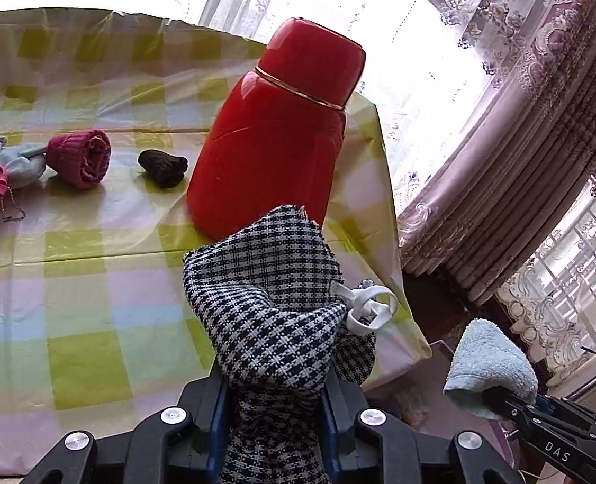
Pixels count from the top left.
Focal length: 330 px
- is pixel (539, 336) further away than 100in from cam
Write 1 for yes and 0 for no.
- 0
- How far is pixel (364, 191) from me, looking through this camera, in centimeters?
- ~42.8cm.
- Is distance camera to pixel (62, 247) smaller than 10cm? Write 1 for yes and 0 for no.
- 0
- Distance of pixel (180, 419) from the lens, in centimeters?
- ~7.0cm.
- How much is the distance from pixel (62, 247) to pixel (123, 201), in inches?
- ~3.7in.
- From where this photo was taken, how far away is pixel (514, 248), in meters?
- ~1.493m.
